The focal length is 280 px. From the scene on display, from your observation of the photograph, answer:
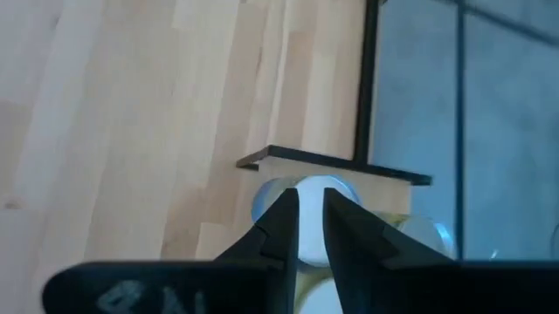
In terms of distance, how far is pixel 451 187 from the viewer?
1.63 metres

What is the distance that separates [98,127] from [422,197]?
1591 millimetres

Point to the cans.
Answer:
(305, 214)

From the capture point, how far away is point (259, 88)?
1.526 feet

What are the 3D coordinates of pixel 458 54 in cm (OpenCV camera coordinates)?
(112.2, -64.0, 176.7)

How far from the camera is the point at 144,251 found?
387 mm

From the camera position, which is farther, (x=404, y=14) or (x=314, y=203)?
(x=404, y=14)

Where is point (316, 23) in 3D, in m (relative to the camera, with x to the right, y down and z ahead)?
(0.068, -0.240, 0.513)

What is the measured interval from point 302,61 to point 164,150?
0.27 meters

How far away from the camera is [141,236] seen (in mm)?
388

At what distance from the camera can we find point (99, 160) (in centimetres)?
38.2

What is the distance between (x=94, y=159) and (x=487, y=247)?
2043mm

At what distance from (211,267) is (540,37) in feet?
9.49

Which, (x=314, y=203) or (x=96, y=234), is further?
(x=96, y=234)

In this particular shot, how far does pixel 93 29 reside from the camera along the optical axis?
0.40m

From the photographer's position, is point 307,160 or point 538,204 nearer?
point 307,160

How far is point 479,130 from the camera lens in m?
1.75

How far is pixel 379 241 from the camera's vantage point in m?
0.07
